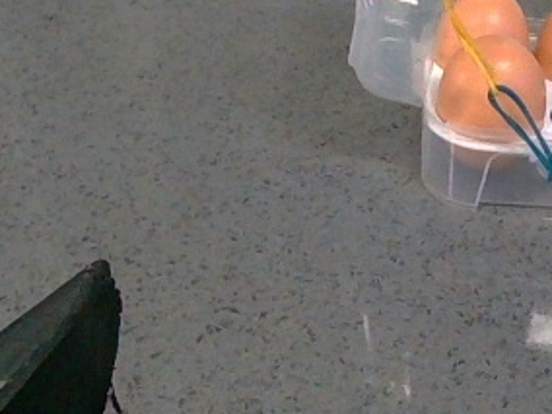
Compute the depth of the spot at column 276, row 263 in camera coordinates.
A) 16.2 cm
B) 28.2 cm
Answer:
B) 28.2 cm
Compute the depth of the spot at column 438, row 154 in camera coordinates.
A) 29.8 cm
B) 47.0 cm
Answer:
A) 29.8 cm
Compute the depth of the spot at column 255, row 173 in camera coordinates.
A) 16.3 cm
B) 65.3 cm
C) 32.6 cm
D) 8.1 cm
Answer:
C) 32.6 cm
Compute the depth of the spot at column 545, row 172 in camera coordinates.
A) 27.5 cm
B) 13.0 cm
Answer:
A) 27.5 cm
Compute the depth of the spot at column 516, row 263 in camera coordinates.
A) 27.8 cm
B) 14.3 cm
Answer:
A) 27.8 cm
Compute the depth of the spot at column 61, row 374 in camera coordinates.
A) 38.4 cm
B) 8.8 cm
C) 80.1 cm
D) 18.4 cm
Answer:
B) 8.8 cm
